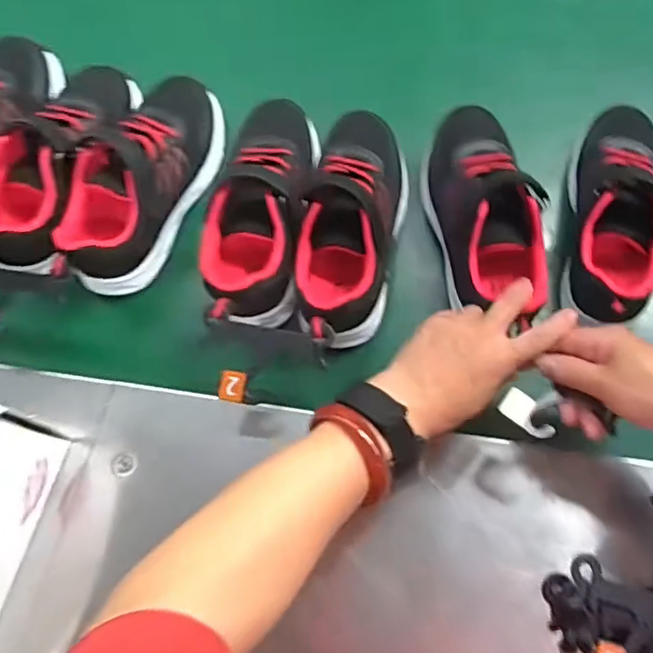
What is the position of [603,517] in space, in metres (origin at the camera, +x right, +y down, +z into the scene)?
(0.227, 0.155, 0.459)

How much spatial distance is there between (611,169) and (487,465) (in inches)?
11.11

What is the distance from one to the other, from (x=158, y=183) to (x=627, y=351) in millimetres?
425

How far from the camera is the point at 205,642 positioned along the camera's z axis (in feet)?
0.96

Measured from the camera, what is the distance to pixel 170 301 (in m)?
0.60

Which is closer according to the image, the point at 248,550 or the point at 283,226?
the point at 248,550

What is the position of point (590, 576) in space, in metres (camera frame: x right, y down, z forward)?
(0.184, 0.173, 0.396)

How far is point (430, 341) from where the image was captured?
40.6 cm

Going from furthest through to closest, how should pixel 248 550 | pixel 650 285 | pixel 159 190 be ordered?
1. pixel 159 190
2. pixel 650 285
3. pixel 248 550

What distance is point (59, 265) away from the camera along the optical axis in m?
0.52

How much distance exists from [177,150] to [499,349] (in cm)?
35.8

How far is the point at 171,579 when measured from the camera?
318 millimetres

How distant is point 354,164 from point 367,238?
7.8 centimetres

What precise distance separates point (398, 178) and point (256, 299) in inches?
6.94

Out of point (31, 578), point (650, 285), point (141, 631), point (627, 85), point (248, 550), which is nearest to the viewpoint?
point (141, 631)

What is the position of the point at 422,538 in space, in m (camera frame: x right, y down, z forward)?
(0.077, 0.163, 0.459)

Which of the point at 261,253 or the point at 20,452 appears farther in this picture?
the point at 261,253

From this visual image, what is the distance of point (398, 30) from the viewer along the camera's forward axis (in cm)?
78.7

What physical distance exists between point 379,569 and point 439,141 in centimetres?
36.5

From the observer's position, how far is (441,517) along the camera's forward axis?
17.92 inches

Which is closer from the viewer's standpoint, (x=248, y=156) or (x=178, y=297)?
(x=248, y=156)

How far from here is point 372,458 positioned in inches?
14.40

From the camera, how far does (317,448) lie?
14.44 inches
